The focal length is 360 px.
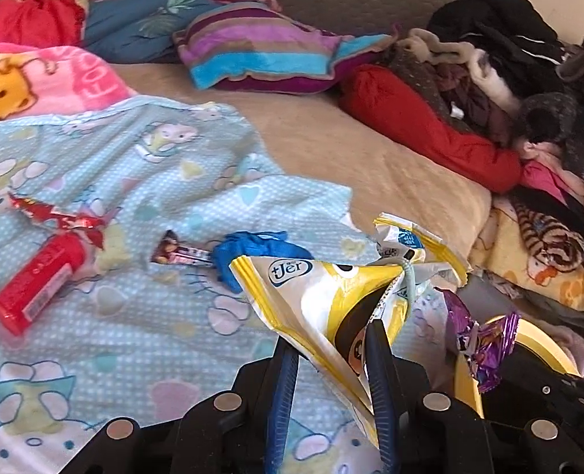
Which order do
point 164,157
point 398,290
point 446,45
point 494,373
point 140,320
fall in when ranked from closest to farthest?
point 398,290, point 494,373, point 140,320, point 164,157, point 446,45

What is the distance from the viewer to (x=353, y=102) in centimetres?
81.1

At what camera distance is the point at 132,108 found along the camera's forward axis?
0.46m

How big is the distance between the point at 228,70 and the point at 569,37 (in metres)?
1.52

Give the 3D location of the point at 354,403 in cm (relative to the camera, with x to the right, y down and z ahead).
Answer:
(2.1, 5.9, 11.5)

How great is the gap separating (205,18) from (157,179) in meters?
0.54

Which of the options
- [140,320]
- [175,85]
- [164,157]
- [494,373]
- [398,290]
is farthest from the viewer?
[175,85]

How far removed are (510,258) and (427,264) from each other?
80.1cm

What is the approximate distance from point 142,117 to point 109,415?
1.309 feet

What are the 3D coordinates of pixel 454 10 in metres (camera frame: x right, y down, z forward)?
(0.494, -0.735, 0.877)

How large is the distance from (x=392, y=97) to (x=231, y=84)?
14.46 inches

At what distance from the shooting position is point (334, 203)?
0.42 meters

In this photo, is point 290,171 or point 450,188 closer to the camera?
point 290,171

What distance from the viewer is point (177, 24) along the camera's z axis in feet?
2.39

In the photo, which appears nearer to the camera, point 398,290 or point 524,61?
point 398,290

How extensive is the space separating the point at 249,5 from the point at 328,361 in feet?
2.88

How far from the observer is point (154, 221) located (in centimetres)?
30.9

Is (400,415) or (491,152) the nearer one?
(400,415)

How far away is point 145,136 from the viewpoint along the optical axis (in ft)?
1.34

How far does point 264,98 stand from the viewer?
0.73 meters

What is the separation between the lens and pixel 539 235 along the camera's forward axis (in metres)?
0.73

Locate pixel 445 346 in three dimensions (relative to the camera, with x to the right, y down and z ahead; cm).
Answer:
(16.8, 12.0, 35.3)

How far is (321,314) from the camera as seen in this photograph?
0.405 feet
